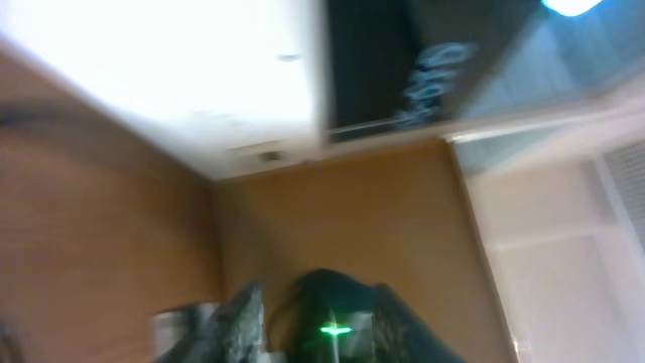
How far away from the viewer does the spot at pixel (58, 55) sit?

43.3 cm

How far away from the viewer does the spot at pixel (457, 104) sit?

90.9 cm

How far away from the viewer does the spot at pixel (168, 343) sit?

16.4 cm

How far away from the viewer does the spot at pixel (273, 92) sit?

64.0 cm

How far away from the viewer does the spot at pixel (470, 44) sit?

64.0 cm

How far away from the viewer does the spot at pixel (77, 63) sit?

45.2 cm

